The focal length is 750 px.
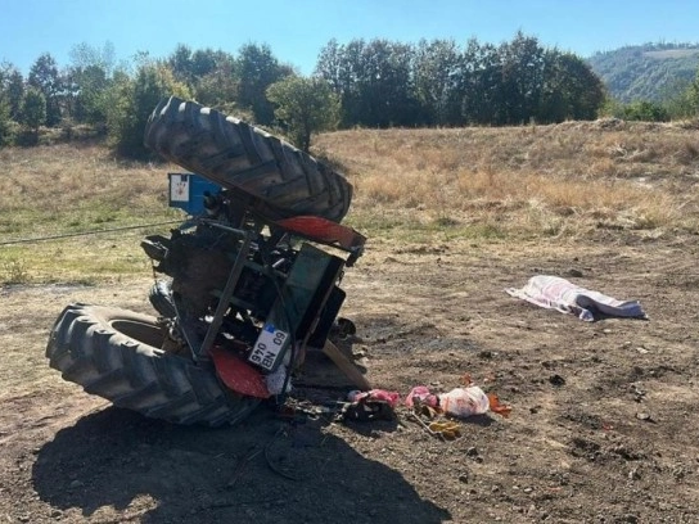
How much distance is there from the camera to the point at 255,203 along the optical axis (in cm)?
444

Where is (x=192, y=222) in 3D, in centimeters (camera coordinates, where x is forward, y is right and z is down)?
(461, -96, -24)

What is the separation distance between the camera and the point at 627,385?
5.60 m

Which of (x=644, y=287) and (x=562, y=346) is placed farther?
(x=644, y=287)

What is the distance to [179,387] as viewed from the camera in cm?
408

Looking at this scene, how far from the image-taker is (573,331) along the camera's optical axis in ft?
23.2

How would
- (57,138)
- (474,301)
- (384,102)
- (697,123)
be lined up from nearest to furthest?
(474,301) < (697,123) < (57,138) < (384,102)

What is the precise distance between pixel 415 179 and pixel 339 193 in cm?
1745

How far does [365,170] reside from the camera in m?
27.4

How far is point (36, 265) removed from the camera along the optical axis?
11068 millimetres

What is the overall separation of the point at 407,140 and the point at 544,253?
78.1ft

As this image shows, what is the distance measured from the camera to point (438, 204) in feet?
58.2

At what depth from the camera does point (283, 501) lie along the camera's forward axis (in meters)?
3.59

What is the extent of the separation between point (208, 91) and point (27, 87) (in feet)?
52.0

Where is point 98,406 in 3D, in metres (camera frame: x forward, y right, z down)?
(4.75, -1.57, 0.91)

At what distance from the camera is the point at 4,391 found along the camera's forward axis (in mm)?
5232

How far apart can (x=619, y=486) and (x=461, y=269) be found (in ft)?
21.8

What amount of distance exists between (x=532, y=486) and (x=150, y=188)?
1968 cm

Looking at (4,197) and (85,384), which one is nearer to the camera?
(85,384)

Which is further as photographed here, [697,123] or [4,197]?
[697,123]

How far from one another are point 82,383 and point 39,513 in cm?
78

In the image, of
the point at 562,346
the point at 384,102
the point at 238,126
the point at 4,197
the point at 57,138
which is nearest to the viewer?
the point at 238,126

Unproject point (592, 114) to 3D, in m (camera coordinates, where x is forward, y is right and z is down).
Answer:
(54.78, 17.95, -10.85)
